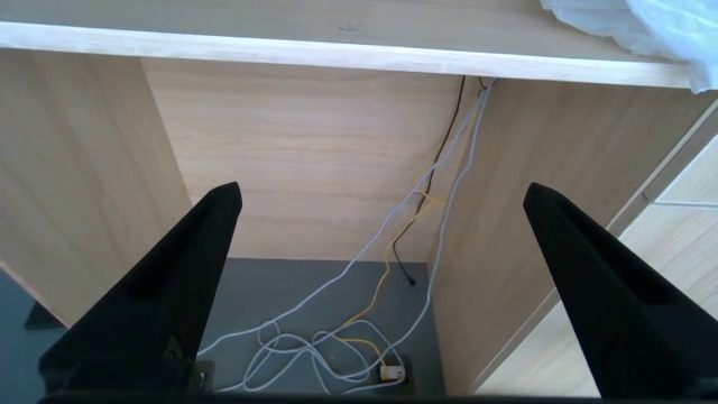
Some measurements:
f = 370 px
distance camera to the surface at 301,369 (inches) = 42.4
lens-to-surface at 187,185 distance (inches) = 40.4
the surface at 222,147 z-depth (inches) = 37.1
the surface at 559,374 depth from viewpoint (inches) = 31.5
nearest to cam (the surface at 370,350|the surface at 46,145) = surface at 46,145
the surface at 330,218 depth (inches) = 45.1
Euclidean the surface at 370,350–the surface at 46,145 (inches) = 35.6
